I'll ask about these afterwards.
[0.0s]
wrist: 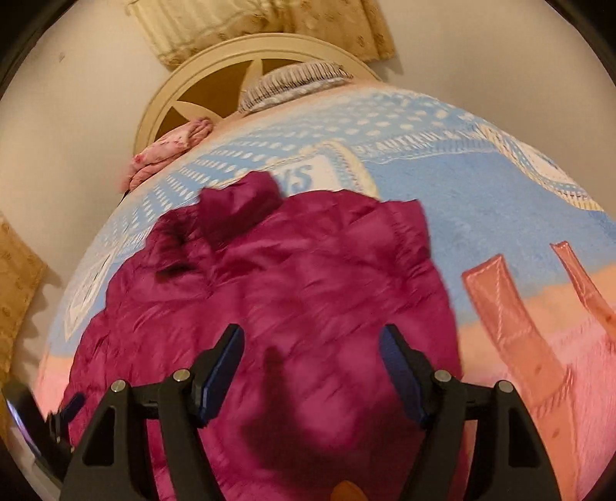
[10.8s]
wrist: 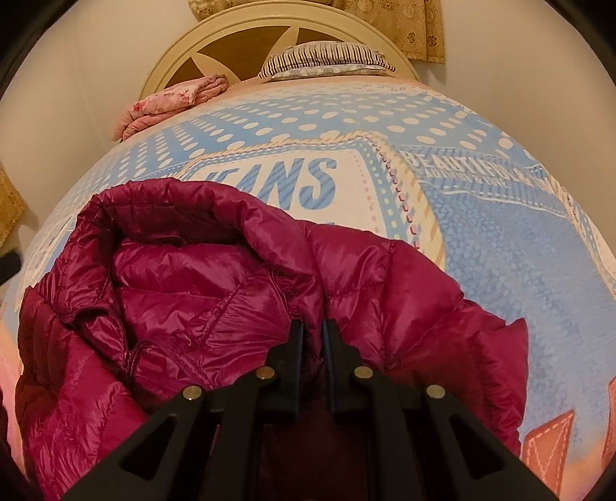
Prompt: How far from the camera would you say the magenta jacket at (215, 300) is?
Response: roughly 0.138 metres

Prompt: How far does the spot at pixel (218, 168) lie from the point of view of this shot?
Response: roughly 0.283 metres

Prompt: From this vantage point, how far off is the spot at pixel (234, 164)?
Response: roughly 0.283 metres

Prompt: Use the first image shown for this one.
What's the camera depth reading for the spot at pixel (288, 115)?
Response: roughly 0.737 metres

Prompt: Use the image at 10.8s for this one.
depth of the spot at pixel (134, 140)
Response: roughly 0.617 metres

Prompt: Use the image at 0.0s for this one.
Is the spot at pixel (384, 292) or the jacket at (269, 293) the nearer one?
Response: the spot at pixel (384, 292)

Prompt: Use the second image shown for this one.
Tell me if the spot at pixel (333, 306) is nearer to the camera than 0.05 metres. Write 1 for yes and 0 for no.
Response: 0

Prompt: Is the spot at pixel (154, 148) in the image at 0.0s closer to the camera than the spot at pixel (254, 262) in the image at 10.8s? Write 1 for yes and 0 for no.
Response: 0

